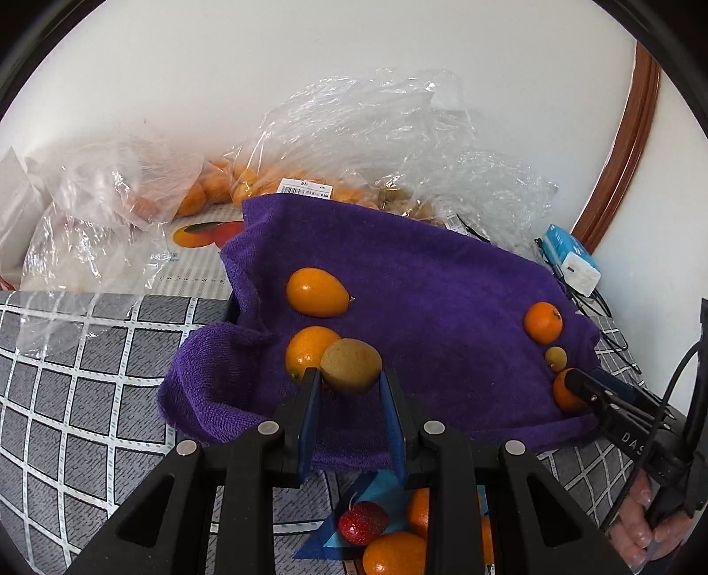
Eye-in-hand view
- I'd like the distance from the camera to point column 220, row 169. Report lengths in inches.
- Roughly 10.2 inches from the viewpoint.
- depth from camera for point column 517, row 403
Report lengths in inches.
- Maybe 6.7 inches.
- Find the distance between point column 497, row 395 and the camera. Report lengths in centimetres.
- 17.3 centimetres, roughly.
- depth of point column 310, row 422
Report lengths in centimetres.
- About 8.4 centimetres from the camera.
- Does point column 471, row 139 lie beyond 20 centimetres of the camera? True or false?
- True
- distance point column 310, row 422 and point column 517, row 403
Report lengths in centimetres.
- It comes to 16.9 centimetres.
